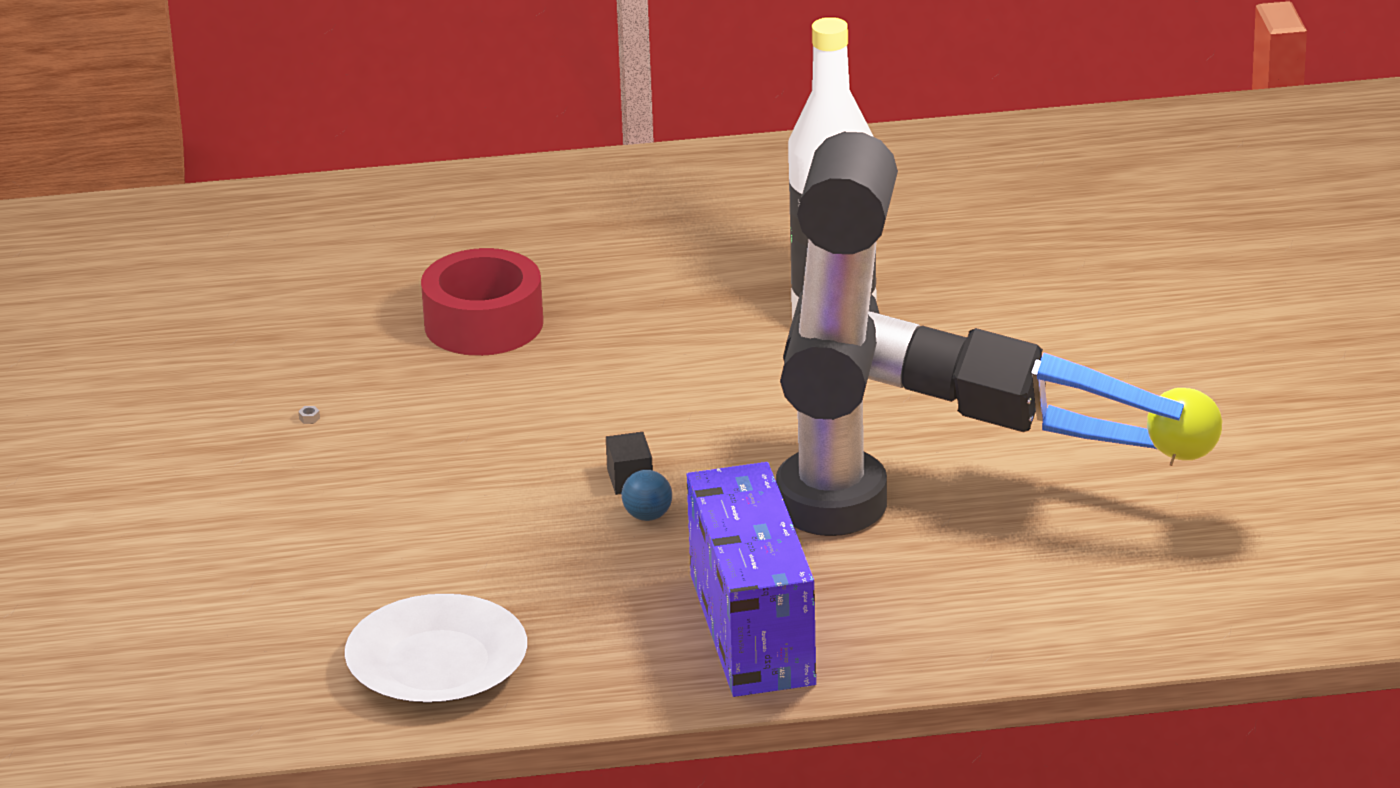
### In this image, which is closer: the box seen at [751, 579] or the spot at pixel [681, 302]?
The box seen at [751, 579].

### If you measured straight from the spot at pixel [711, 428] to the box seen at [751, 579] with a ruler, what would you get?
0.39 m.

### Along the viewing direction, how far away is the spot at pixel [1031, 405]?
3.50 m.

### What is the distance between the ball seen at [647, 495] and the nut seen at [309, 415], measured point to point?
0.35 m.

### How far off is the spot at pixel [817, 38] from the spot at pixel [681, 302]?
0.32 m.

### What depth does the camera see the nut seen at [309, 415] at?
3.70 m.

